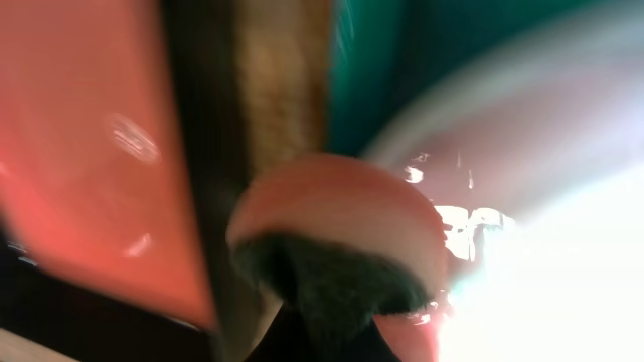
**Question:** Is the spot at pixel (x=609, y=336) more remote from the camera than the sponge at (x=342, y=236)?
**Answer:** yes

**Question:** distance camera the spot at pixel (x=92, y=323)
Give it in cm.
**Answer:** Estimated at 19.3cm.

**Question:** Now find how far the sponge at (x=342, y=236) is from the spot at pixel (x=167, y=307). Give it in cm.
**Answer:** That's roughly 16.9cm.

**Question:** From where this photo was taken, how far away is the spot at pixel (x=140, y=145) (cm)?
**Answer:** 13.9cm.

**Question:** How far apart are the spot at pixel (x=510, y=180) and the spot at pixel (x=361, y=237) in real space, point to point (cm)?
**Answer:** Straight line: 5.4cm.

